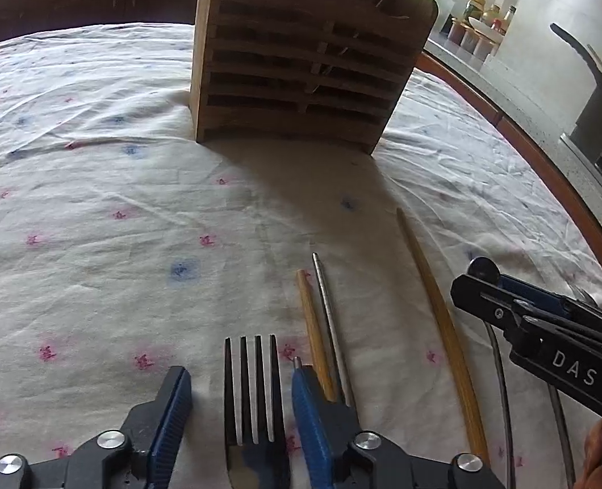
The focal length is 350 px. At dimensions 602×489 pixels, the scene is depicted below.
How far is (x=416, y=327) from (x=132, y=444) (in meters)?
0.144

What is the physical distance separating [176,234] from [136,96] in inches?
6.18

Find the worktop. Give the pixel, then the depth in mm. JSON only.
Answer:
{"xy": [28, 232], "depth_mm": 134}

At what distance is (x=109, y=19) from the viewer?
93.0 cm

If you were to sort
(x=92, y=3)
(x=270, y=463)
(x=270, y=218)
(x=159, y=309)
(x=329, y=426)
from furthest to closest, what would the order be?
(x=92, y=3), (x=270, y=218), (x=159, y=309), (x=270, y=463), (x=329, y=426)

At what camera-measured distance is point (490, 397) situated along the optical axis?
6.16 inches

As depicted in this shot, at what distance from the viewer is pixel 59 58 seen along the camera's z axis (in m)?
0.275

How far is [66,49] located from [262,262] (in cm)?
36.6

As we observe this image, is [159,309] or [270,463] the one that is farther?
[159,309]

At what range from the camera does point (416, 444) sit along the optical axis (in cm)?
12.8

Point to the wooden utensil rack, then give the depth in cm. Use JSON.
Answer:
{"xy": [300, 44], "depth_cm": 19.1}

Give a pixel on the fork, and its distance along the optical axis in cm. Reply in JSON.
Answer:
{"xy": [260, 467], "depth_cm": 10.4}

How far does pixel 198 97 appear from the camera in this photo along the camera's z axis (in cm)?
20.4

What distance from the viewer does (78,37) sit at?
32.3cm

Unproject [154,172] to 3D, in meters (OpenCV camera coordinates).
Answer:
(-0.082, -0.043, 0.186)

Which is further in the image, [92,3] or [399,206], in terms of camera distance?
[92,3]

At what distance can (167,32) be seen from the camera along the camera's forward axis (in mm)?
363

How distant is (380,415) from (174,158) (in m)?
0.178

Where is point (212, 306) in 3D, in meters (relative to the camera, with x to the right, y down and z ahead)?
(-0.037, 0.026, 0.141)

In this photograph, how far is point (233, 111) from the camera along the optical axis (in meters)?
0.214
